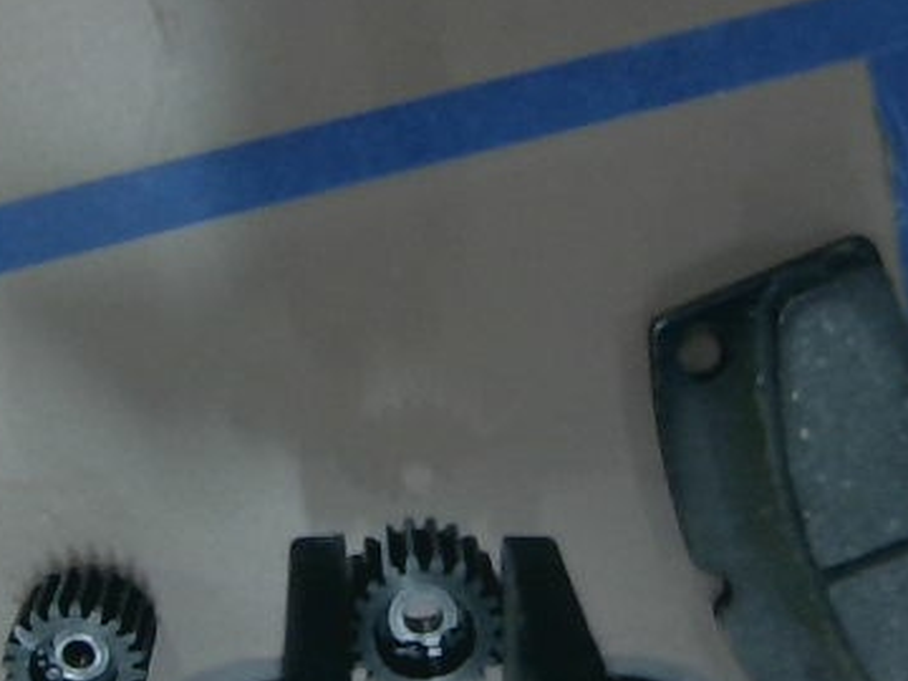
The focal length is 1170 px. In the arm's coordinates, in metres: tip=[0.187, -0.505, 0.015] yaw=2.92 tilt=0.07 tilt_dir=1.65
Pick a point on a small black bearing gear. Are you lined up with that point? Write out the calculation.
Small black bearing gear: pixel (412, 614)
Where the gripper would land: (422, 610)
Gap right in the picture ≈ -0.002 m
Gap up in the picture ≈ 0.005 m
Picture right, in the arm's axes = (cos(yaw), sin(yaw)) = (cos(2.92), sin(2.92)) = (-0.976, 0.220)
Picture up, in the arm's axes = (-sin(yaw), cos(yaw)) = (-0.220, -0.976)
Move = gap right * picture right + gap up * picture up = -0.002 * (-0.976, 0.220) + 0.005 * (-0.220, -0.976) = (0.001, -0.005) m
Target = tip + move = (0.187, -0.505) + (0.001, -0.005) = (0.188, -0.510) m
Distance to move = sqrt(0.001^2 + (-0.005)^2) = 0.005 m
Lined up (within 0.02 m)? 0.005 < 0.02, so yes
